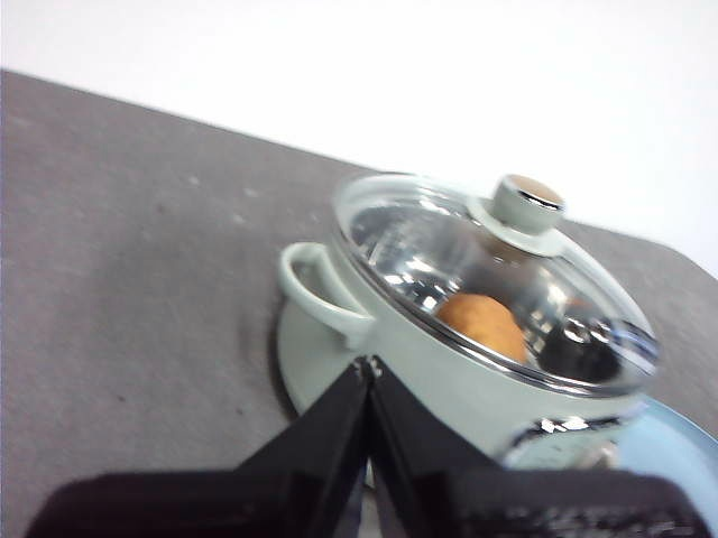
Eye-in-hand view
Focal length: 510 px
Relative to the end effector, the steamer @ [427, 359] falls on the right.
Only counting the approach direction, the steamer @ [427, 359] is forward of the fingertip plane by eleven centimetres.
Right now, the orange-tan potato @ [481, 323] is twenty-two centimetres from the gripper tips.
